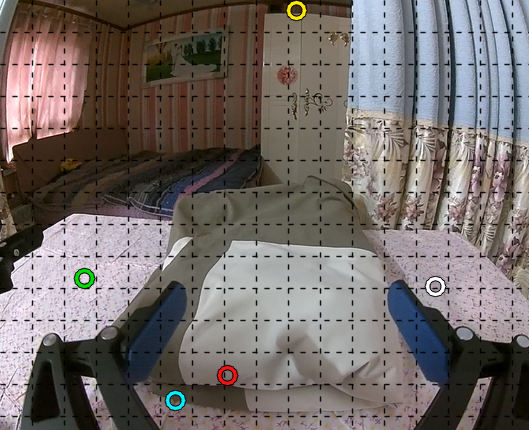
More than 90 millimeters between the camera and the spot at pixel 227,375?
Yes
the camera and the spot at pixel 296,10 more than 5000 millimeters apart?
No
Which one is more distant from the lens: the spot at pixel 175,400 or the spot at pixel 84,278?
The spot at pixel 84,278
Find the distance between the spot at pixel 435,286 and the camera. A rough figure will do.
About 283 millimeters
